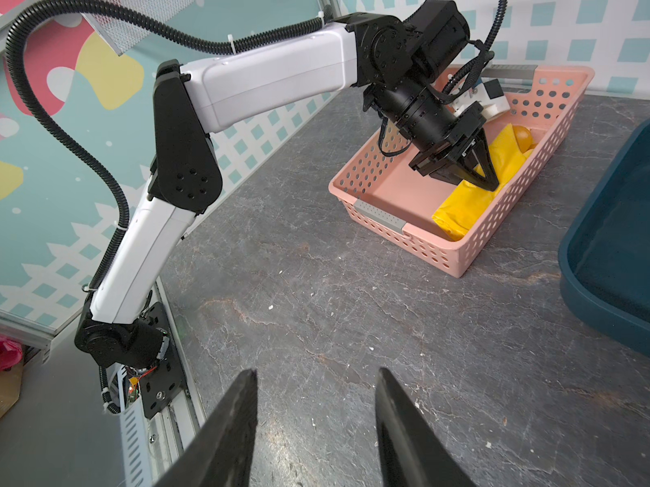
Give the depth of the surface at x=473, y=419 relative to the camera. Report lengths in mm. I'd estimate 272 millimeters.
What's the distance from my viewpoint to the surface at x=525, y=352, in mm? That's 284 millimeters.
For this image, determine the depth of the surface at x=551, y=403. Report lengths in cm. I'd estimate 25.8 centimeters.
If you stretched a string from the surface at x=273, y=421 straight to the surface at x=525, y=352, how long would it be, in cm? Around 28.8 centimeters.
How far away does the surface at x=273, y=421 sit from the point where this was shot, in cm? The camera is 33.9 centimeters from the surface at x=273, y=421.
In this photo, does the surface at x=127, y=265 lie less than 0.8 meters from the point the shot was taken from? Yes.
